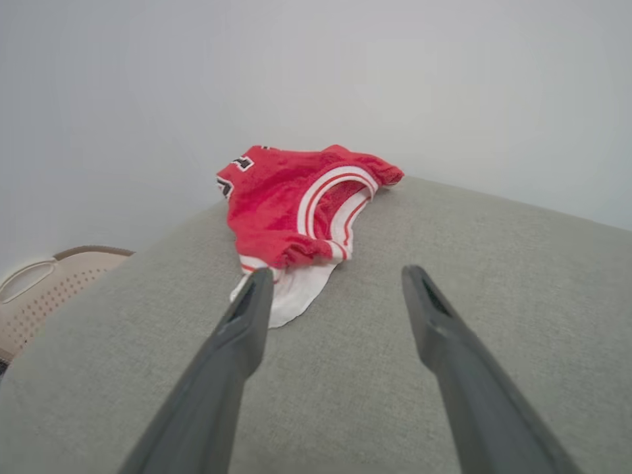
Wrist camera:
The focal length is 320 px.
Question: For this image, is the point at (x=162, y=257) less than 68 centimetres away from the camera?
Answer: Yes.

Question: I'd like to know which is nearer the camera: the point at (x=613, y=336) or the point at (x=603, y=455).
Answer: point at (x=603, y=455)

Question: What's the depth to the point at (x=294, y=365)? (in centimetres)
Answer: 22.3

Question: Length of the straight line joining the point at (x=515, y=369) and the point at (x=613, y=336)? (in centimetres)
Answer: 9.7

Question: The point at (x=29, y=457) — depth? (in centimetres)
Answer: 18.6

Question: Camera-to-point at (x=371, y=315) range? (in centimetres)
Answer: 25.0

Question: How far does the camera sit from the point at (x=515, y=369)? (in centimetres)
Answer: 21.3

